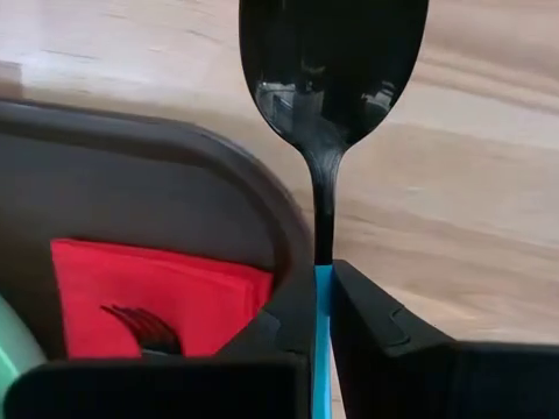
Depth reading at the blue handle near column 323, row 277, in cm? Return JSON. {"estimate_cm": 9.2}
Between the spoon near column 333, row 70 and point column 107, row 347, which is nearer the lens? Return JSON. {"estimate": "spoon near column 333, row 70"}
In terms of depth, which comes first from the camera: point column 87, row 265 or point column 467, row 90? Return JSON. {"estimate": "point column 467, row 90"}
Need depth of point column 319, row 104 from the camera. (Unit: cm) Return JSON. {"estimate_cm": 9.1}
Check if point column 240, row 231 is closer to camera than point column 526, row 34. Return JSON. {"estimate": false}
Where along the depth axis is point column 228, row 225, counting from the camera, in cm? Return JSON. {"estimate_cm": 17.7}
